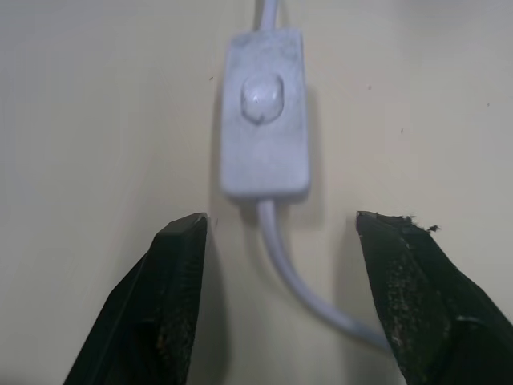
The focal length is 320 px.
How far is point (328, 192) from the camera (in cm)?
10.8
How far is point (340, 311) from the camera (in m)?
0.093
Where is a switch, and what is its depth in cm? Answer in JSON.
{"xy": [264, 116], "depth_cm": 9.2}
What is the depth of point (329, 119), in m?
0.116
